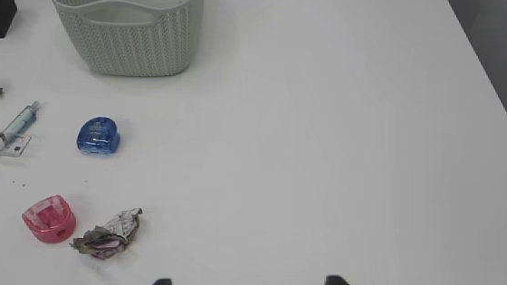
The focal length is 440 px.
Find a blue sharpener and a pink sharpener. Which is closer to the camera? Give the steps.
Blue sharpener: pixel (98, 135), depth ≈ 44.5 cm
Pink sharpener: pixel (50, 220), depth ≈ 38.4 cm
Depths: 38.4 < 44.5
Closer: pink sharpener
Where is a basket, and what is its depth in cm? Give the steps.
Location: (130, 38)
Endpoints: (69, 37), (196, 37)
Apparent span = 196 − 69 = 127 px
True span ≈ 13.6 cm
Depth = focal length × true span / apparent span = 440 × 13.6 / 127 = 47.1 cm
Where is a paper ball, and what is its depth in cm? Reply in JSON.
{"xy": [108, 237], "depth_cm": 36.8}
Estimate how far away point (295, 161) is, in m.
0.455
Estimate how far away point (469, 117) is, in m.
0.499
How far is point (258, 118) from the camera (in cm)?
49.3
